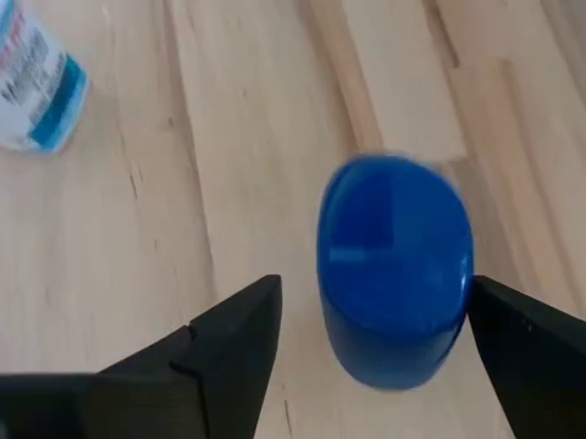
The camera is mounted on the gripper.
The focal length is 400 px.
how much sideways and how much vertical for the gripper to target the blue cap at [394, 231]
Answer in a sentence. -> Depth aside, aligning with the blue cap at [394, 231] needs a move of 2mm right and 20mm up.
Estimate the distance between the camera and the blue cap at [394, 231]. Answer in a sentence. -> Seen from the camera, the blue cap at [394, 231] lies at a depth of 97mm.
